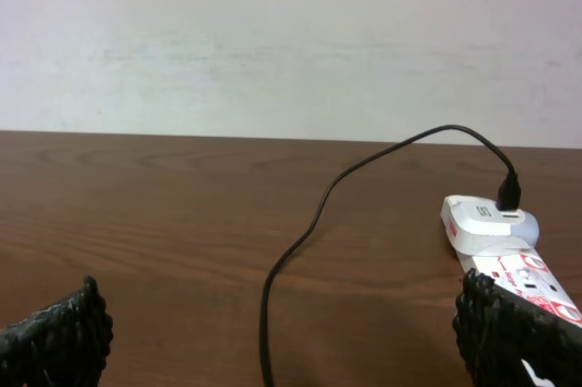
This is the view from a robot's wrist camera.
The gap between the jaw tips and the socket at pixel (509, 250) is about 12 inches.
